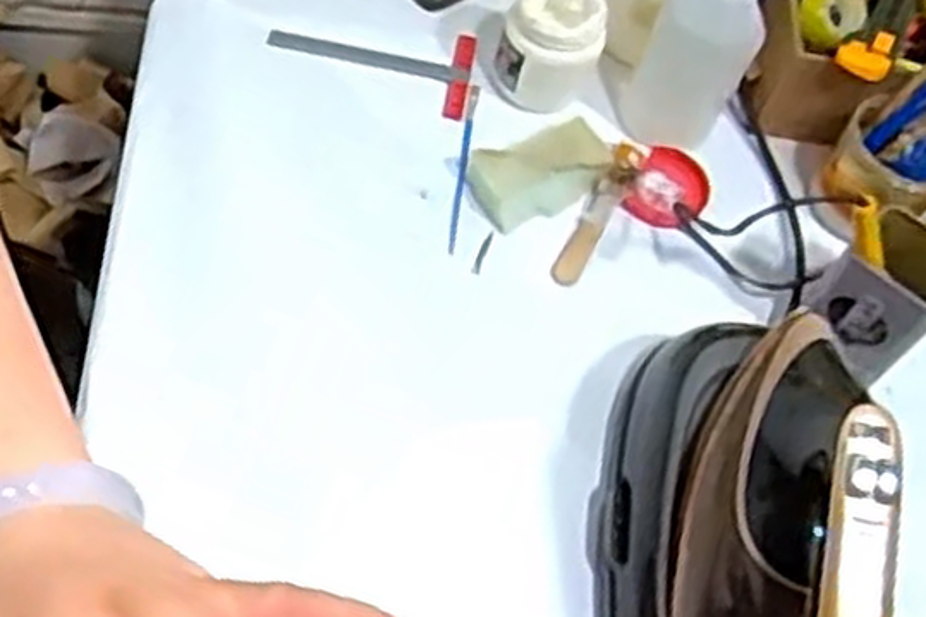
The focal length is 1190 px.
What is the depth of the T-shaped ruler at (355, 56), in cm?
99.0
